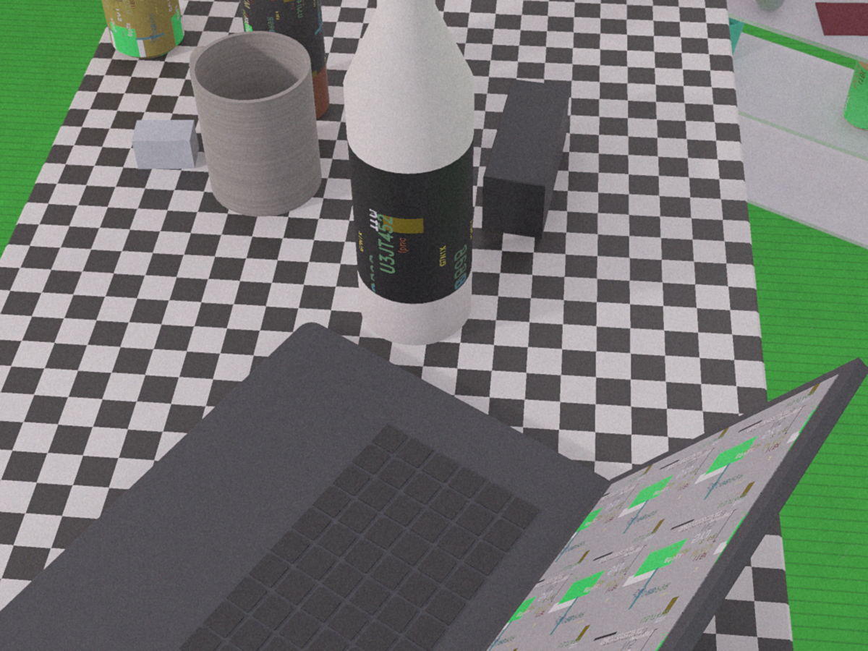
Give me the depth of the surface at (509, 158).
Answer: 91.2cm
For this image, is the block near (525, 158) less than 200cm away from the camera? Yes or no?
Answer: Yes
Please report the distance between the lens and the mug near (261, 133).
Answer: 89.3cm
